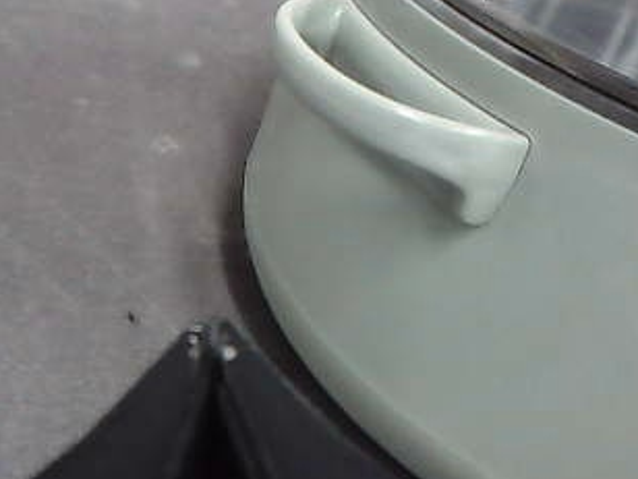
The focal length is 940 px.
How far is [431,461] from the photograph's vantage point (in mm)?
263

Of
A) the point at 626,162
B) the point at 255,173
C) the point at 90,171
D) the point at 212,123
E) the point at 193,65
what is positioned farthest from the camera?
the point at 193,65

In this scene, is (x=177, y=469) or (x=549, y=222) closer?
(x=177, y=469)

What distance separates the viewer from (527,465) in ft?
0.81

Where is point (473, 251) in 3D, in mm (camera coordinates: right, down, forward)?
(36, 3, 230)

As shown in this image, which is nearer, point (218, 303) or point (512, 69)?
point (512, 69)

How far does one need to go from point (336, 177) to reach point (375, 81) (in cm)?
2.9

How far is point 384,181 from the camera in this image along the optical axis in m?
0.24

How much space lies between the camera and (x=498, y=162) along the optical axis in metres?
0.21

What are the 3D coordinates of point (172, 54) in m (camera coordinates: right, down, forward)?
(-0.073, -0.093, 0.465)

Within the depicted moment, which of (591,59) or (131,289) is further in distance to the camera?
(131,289)

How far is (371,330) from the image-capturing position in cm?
26.1

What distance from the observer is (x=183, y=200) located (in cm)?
36.9

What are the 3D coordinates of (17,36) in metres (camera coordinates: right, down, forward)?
(-0.145, -0.098, 0.435)

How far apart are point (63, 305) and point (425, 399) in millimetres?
122

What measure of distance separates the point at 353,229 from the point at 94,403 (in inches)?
3.68

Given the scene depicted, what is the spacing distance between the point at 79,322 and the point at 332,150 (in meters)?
0.11

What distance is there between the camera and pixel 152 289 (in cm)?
32.3

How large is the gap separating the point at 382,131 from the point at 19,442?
133 millimetres

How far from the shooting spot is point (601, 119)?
20.6 centimetres

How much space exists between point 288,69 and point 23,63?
0.24 m

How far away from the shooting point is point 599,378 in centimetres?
22.8

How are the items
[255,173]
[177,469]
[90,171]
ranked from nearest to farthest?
1. [177,469]
2. [255,173]
3. [90,171]
